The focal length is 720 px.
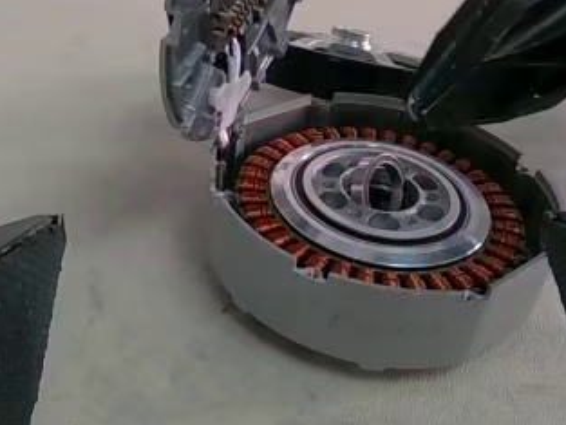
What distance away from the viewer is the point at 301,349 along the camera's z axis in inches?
6.35

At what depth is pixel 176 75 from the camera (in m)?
0.13

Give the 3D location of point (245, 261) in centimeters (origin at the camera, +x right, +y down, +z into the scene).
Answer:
(-0.8, 1.1, 15.7)

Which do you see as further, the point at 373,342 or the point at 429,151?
the point at 429,151

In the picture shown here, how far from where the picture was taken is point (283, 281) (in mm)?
151

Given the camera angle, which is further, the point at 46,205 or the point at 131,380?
the point at 46,205

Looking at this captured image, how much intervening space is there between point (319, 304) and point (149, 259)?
5.1cm

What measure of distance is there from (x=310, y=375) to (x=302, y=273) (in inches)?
0.95

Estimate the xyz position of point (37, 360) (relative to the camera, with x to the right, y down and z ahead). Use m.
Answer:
(-0.032, 0.019, 0.092)

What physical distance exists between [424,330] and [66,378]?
7.4cm

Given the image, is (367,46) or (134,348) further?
(367,46)

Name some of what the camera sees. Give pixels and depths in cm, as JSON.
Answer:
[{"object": "motor housing", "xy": [378, 234], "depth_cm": 16.0}]

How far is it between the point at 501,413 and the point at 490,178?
2.45 inches

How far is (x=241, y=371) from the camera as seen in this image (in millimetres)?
154

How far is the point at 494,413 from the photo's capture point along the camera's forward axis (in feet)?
0.50

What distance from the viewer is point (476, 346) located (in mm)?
160

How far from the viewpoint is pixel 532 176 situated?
0.588 feet

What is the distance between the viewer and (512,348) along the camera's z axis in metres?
0.17
